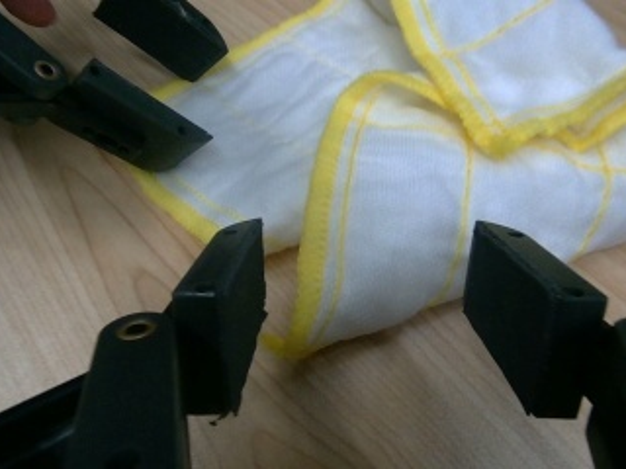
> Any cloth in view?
Yes
